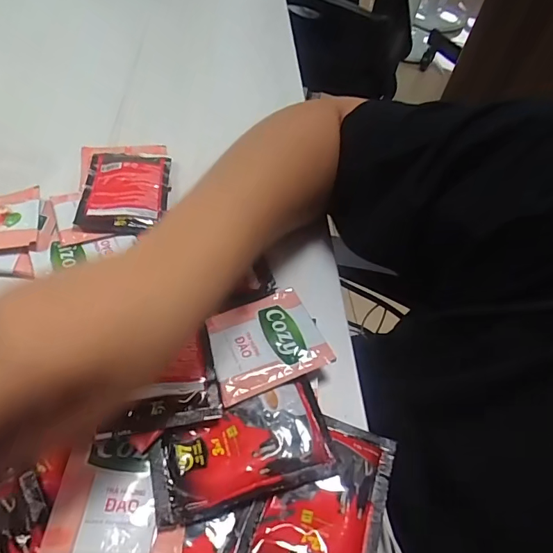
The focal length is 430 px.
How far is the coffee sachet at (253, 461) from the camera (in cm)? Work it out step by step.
Endpoints: (151, 483), (324, 423)
Actual size ≈ 10.2 cm
Apparent size = √((324 − 151)² + (483 − 423)²) = 183 px
Distance = focal length × actual size ÷ apparent size = 430 × 10.2 ÷ 183 = 24.0 cm
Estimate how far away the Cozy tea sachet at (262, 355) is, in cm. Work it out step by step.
Endpoints: (215, 375), (320, 331)
Actual size ≈ 7.5 cm
Apparent size = √((320 − 215)² + (375 − 331)²) = 114 px
Distance = focal length × actual size ÷ apparent size = 430 × 7.5 ÷ 114 = 28.3 cm
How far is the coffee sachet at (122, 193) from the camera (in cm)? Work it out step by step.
Endpoints: (81, 191), (169, 191)
Actual size ≈ 7.3 cm
Apparent size = 169 − 81 = 88 px
Distance = focal length × actual size ÷ apparent size = 430 × 7.3 ÷ 88 = 35.7 cm
